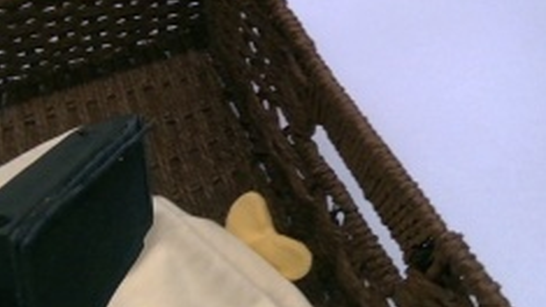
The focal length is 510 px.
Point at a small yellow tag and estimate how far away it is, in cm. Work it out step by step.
Position in the image: (282, 250)
Opposite edges: (234, 202), (305, 273)
Span in the image = sqrt((305 - 234)**2 + (273 - 202)**2) = 100 px
Real span ~ 4.6 cm
Distance = focal length * real span / span in the image = 510 * 4.6 / 100 = 23.5 cm
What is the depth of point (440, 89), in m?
0.35
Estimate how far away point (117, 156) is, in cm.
7.9
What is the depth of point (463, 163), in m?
0.32
